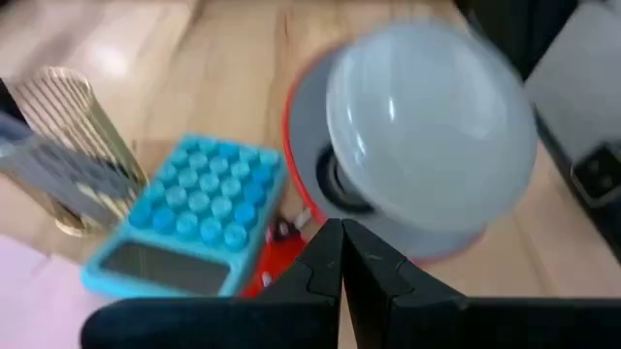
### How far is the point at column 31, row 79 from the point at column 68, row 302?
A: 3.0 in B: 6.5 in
B

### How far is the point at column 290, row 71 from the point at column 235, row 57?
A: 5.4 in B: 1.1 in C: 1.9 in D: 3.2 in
D

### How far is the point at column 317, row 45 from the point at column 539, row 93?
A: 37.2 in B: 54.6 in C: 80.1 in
B

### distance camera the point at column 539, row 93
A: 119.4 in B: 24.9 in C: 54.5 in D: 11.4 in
C

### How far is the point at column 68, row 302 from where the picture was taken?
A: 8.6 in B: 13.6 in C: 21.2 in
A

